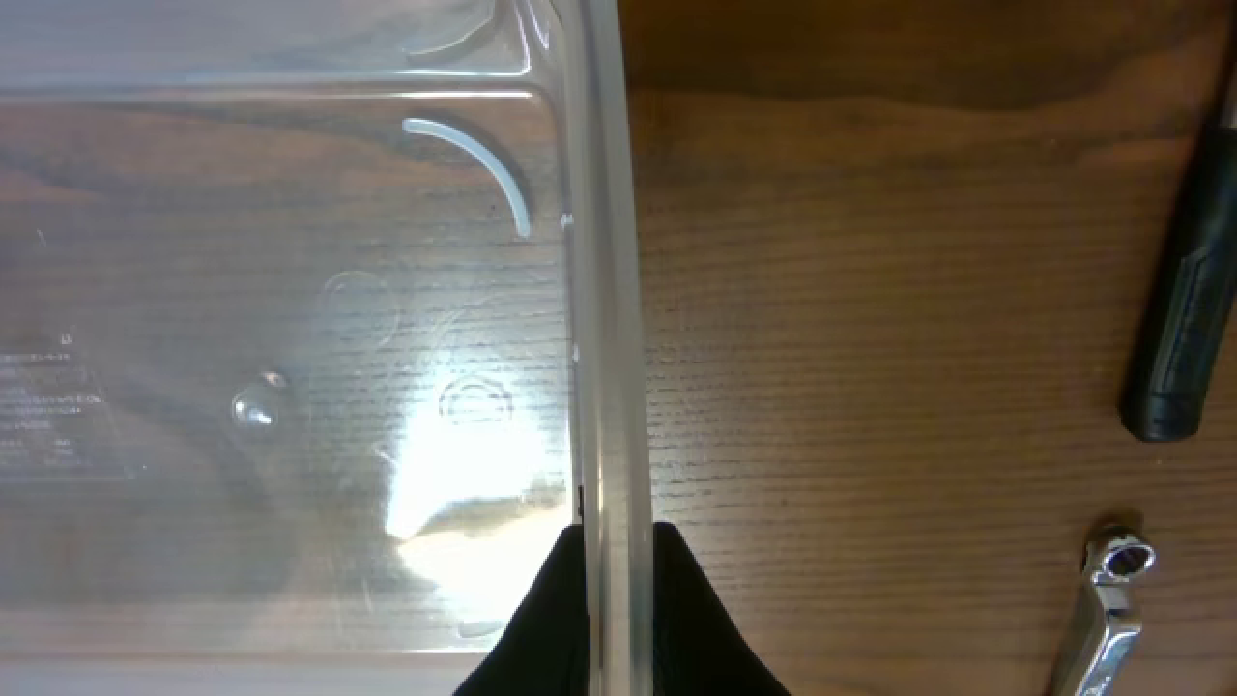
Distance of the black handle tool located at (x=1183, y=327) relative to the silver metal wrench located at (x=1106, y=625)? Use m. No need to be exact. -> 0.10m
